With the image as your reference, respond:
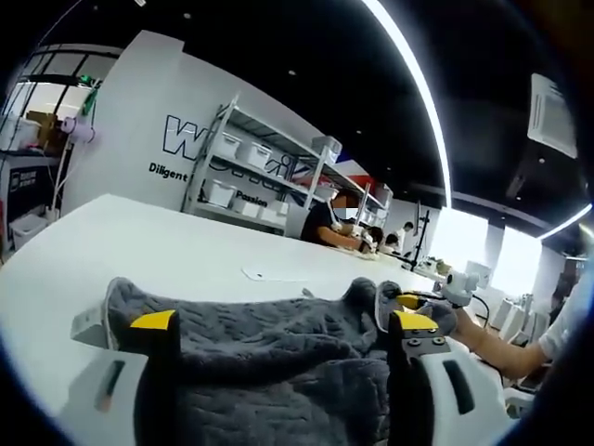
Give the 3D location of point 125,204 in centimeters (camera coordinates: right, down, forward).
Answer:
(-61.1, -7.4, 53.3)

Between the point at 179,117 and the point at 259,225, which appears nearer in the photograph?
the point at 179,117

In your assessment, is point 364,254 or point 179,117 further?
point 179,117

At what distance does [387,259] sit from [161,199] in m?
2.645

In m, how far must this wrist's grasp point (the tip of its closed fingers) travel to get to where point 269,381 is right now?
0.088

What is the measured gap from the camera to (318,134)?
353.8cm

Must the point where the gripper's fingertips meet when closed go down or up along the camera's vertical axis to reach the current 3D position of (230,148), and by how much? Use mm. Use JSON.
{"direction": "up", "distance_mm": 899}

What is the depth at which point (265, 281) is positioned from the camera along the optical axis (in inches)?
15.65

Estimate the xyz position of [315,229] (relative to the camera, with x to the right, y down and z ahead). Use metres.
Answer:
(0.204, 0.034, 1.609)

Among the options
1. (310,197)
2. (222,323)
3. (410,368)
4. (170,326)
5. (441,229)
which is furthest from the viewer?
(441,229)

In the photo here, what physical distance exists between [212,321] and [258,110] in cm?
306.2

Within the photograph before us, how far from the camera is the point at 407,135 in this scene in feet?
9.105

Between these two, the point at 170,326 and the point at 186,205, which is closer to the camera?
the point at 170,326

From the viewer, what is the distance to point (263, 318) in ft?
0.782

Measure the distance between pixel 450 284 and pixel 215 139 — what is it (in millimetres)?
2075

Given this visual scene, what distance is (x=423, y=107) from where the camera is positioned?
6.320 feet

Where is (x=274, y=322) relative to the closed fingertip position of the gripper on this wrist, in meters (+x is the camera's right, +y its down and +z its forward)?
(-0.019, 0.079, 0.111)

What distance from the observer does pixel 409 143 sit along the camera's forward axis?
3008 mm

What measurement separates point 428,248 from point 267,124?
6.632 meters

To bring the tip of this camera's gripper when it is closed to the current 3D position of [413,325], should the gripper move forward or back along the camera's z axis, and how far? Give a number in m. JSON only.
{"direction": "back", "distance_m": 0.044}

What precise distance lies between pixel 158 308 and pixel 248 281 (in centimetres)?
21.2

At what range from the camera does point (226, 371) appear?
0.122 meters

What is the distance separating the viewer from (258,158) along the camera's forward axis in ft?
6.836

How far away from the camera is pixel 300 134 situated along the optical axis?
3.216 m

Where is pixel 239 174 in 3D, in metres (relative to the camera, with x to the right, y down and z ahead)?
(-0.731, -0.734, 2.713)

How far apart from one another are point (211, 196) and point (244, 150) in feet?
2.114

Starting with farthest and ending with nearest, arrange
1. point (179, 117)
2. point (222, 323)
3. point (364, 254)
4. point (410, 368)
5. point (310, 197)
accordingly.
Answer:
1. point (310, 197)
2. point (179, 117)
3. point (364, 254)
4. point (222, 323)
5. point (410, 368)
